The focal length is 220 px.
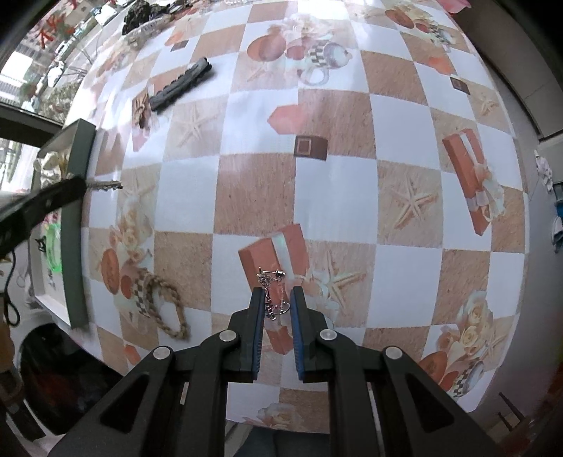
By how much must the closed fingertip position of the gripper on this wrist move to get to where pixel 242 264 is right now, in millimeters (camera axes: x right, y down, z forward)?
(-27, -17, 38)

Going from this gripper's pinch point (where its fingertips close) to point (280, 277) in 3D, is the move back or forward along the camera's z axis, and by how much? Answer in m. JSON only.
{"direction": "forward", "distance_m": 0.032}

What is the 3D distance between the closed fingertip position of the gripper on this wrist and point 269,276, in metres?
0.04

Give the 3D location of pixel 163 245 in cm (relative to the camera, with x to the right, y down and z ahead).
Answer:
(-10.2, 0.5, 17.9)

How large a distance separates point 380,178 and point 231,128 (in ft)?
0.43

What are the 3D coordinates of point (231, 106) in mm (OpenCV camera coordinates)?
(-41, -121, 167)

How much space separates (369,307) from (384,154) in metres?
0.12

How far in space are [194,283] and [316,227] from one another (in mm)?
112

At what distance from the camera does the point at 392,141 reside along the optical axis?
0.477 feet

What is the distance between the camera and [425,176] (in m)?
0.14

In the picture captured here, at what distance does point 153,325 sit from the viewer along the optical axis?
18.4 cm

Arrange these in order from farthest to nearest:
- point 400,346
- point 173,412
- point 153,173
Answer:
point 153,173 → point 400,346 → point 173,412

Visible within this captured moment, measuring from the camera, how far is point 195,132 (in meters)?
0.17

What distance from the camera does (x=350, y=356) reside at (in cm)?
6.2

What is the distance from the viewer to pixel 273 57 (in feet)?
0.53

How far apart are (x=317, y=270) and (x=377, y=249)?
48 mm

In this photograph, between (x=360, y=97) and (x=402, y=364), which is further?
(x=360, y=97)

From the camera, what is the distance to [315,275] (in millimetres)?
158

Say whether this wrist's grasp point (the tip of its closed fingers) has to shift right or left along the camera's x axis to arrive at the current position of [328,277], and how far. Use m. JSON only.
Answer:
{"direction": "right", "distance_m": 0.038}

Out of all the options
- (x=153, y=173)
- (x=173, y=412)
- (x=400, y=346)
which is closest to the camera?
(x=173, y=412)

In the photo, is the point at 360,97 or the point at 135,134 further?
the point at 135,134

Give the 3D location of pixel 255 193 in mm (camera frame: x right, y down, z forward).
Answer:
(-16, -36, 164)

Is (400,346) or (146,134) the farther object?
(146,134)

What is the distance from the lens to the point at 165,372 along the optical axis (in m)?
0.05

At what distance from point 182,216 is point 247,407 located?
0.639ft

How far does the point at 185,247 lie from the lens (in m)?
0.17

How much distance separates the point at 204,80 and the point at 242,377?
24.9 cm
